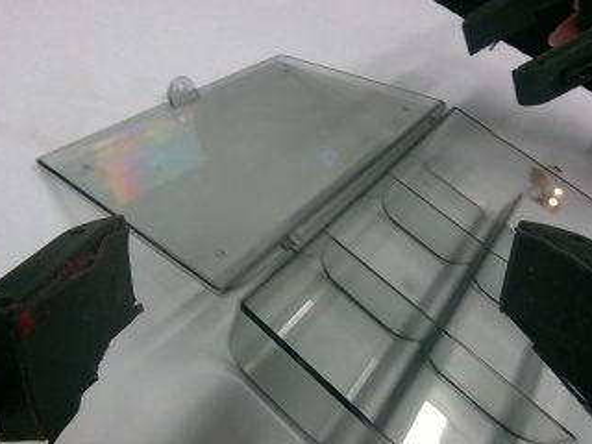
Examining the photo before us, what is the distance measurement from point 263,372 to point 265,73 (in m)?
0.211

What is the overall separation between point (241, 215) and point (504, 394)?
0.478ft

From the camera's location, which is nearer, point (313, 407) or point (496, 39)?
point (313, 407)

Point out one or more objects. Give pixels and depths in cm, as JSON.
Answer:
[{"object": "lid", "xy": [248, 167], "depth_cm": 22.4}]

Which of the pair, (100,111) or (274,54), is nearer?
(100,111)

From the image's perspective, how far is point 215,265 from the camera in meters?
0.181

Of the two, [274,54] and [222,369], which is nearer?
[222,369]

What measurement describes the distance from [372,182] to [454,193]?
0.107m

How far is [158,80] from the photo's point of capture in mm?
247

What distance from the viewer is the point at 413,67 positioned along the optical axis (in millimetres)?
347

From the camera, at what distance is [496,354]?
0.193m

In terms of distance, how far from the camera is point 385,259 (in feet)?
0.687

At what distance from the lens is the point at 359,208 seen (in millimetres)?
227

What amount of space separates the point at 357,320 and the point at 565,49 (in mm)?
163

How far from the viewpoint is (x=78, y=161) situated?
0.637 feet

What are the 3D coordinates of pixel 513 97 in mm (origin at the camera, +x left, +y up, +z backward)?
(-194, 112, -365)

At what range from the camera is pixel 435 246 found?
0.738 feet

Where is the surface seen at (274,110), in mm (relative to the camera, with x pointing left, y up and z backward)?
(14, 73, -260)
